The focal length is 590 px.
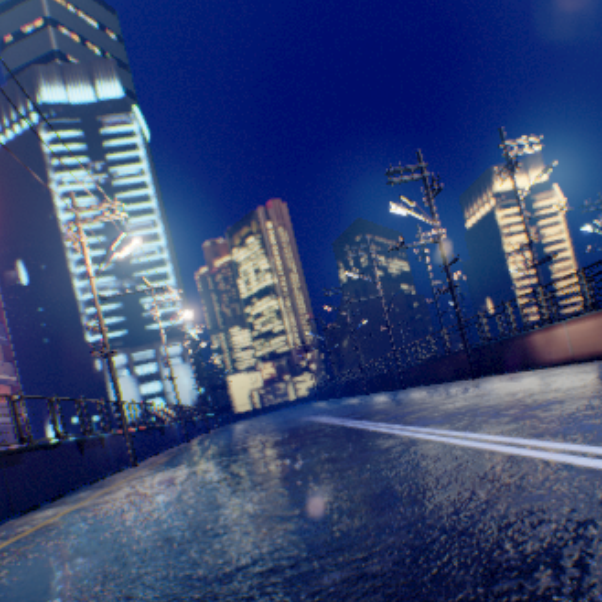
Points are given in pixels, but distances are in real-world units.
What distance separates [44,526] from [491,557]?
831 centimetres

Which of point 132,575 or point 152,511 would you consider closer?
point 132,575

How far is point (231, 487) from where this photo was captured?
7774 millimetres

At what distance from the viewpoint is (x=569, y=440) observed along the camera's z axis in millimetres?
4751

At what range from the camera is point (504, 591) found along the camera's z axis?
2.07 metres

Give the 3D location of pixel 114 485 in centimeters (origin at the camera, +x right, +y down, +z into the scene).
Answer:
(-422, 442, 1410)

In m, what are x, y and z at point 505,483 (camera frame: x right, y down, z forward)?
(1.43, 1.29, 3.79)

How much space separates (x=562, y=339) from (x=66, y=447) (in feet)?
46.9

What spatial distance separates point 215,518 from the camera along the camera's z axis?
562cm

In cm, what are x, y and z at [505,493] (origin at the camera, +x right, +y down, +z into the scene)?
(134, 127, 355)

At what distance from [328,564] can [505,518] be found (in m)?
1.01

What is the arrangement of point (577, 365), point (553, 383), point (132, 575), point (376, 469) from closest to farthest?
point (132, 575), point (376, 469), point (553, 383), point (577, 365)

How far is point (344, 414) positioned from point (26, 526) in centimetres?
1290

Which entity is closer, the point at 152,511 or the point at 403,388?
the point at 152,511

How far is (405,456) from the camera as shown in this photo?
21.0ft

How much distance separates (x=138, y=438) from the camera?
25.3m

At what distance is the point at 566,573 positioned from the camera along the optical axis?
6.77 ft

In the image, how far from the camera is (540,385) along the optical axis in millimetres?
11624

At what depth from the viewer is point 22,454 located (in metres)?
13.4

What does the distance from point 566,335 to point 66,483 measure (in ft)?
46.9

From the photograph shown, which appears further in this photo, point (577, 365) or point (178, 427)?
point (178, 427)

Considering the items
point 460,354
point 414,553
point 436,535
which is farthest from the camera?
point 460,354

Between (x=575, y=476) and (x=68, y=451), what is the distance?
15332 mm
